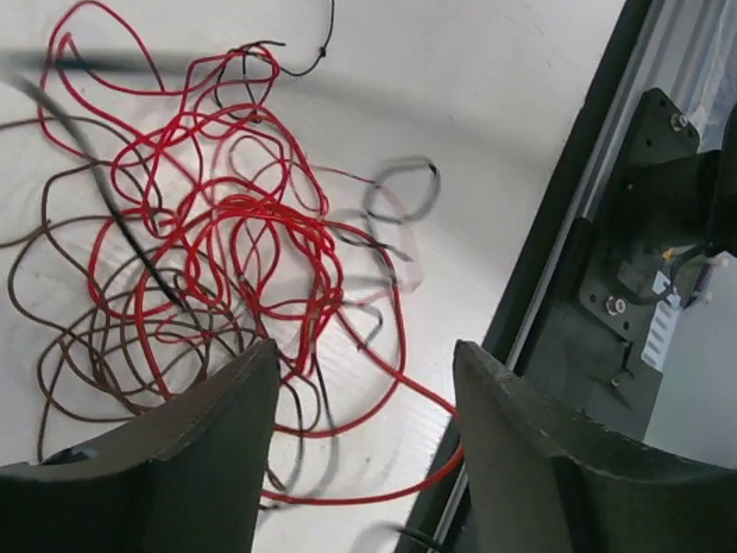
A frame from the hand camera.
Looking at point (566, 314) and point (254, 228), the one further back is point (566, 314).
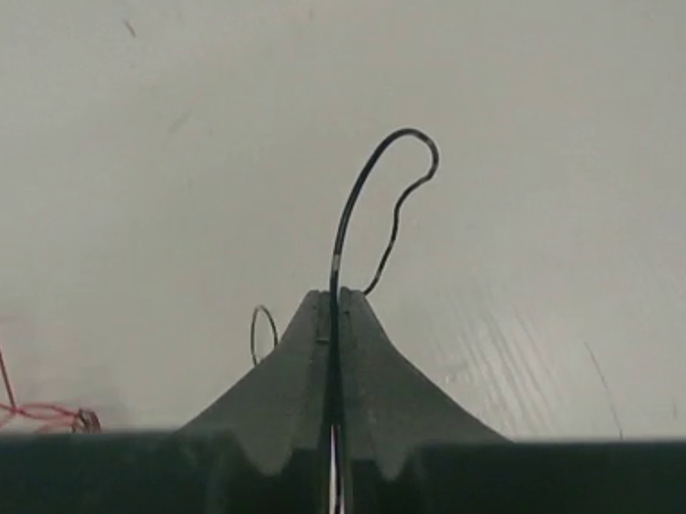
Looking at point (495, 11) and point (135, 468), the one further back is point (495, 11).
